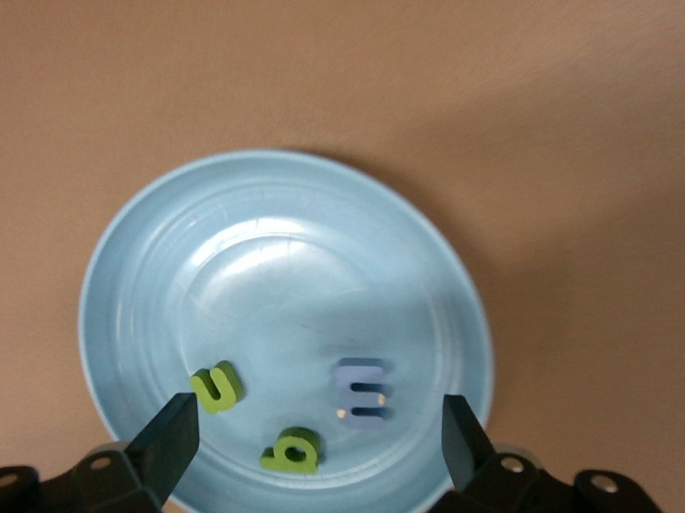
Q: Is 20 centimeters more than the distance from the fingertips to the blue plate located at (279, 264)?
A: yep
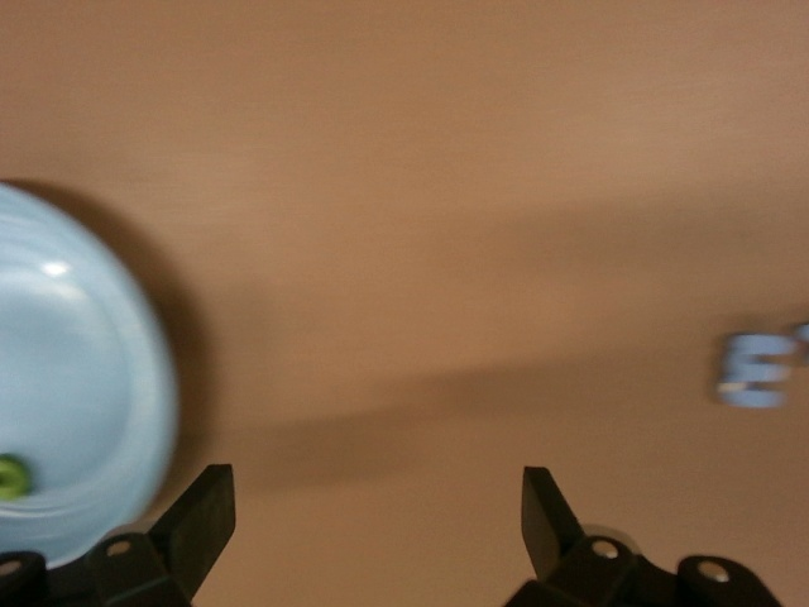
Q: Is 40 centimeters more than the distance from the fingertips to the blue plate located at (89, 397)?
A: yep
